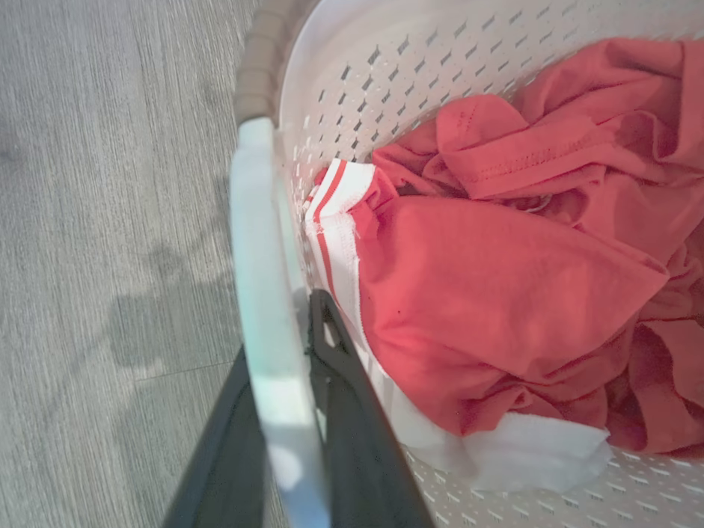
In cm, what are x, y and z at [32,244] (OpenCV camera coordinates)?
(-20.5, -1.2, 21.2)

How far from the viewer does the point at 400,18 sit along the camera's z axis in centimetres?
12.2

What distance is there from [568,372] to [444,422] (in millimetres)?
67

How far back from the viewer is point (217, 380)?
9.29 inches

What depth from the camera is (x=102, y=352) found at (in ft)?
0.727

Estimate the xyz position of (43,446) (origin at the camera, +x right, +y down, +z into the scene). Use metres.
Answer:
(-0.200, 0.119, 0.215)

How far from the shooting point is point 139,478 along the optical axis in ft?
0.745

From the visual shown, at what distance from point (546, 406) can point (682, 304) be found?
0.105 m

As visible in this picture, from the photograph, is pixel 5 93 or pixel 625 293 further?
pixel 5 93

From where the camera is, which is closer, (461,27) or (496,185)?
(461,27)

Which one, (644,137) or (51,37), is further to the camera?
(51,37)

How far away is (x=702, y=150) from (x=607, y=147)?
0.149ft

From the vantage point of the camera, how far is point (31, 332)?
21.3cm

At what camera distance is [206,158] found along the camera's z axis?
23.3 centimetres

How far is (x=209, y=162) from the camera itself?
0.234 metres

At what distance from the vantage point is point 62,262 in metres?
0.216

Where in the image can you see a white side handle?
[262,258]

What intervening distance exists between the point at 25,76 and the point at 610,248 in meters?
0.353
